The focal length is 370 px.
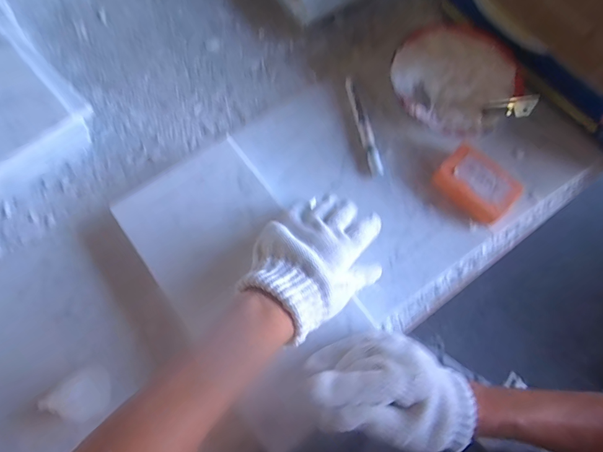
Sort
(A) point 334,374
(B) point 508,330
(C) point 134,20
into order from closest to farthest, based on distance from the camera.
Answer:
1. (A) point 334,374
2. (C) point 134,20
3. (B) point 508,330

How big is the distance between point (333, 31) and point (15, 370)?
59.2cm

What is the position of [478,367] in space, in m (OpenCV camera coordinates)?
(0.570, 0.455, 1.177)

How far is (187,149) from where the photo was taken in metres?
0.49

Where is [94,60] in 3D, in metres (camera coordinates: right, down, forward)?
(-0.295, -0.235, 0.532)

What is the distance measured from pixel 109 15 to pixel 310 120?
1.158 feet

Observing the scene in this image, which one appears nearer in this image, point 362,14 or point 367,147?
point 367,147

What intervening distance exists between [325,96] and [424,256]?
0.821 feet

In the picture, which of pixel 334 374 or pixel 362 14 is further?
pixel 362 14

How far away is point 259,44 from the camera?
55.3 centimetres

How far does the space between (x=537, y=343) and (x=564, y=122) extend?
37.51 inches

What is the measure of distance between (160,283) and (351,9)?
479mm

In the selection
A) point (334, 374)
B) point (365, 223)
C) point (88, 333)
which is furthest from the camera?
point (88, 333)

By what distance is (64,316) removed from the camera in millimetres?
420

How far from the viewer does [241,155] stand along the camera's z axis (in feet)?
1.39

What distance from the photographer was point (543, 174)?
18.79 inches

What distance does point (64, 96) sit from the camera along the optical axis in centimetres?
46.8

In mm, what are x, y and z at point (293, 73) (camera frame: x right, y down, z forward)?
(-11, -218, 529)

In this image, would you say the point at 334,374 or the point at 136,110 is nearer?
the point at 334,374

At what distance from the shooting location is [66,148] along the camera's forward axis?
467 mm

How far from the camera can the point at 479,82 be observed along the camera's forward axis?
18.53 inches

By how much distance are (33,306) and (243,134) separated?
32.0 centimetres

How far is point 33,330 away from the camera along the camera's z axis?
1.351ft
